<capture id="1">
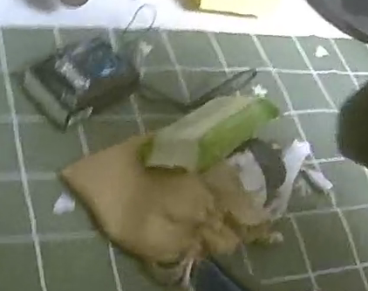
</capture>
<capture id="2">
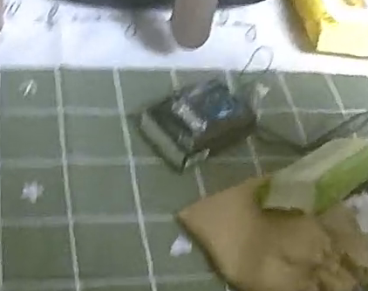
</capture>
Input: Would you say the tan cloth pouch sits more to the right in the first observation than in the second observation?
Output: no
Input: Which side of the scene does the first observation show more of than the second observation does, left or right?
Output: right
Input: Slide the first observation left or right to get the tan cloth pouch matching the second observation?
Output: right
